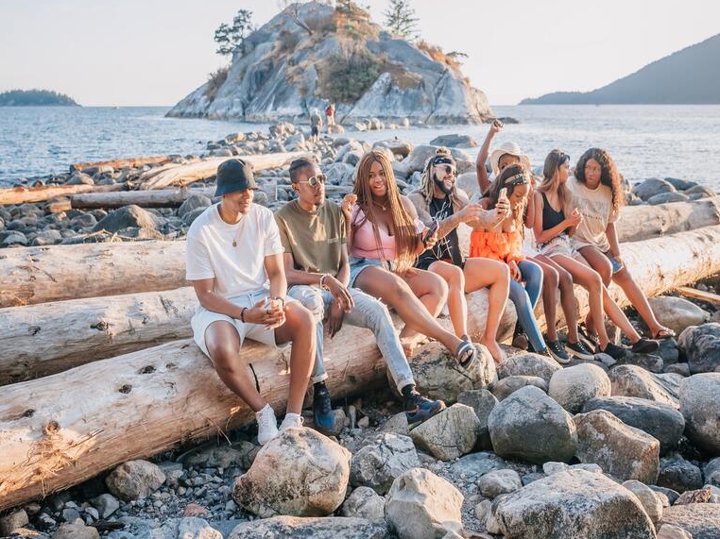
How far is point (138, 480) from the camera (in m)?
3.846
